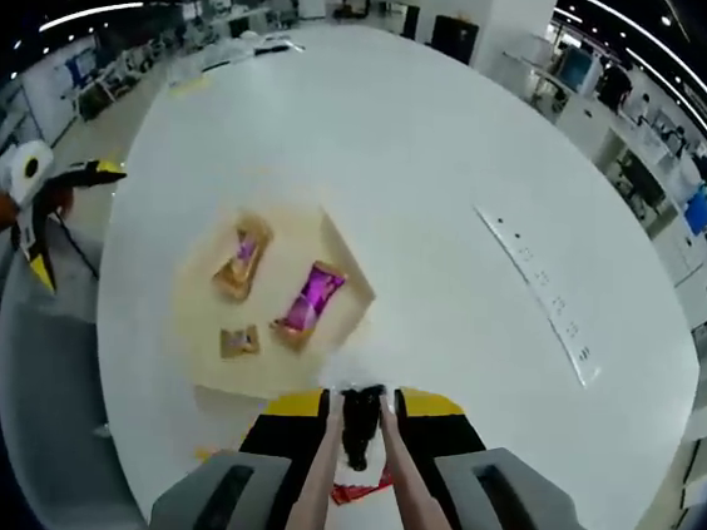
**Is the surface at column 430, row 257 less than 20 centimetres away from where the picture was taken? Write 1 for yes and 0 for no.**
0

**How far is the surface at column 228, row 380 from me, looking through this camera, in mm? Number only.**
225

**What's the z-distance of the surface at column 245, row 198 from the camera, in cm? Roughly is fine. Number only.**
35

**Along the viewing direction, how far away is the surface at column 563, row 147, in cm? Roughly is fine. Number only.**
53

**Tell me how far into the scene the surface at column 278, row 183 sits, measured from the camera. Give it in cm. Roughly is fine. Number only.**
36

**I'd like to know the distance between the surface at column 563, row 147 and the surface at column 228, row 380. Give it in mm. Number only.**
906

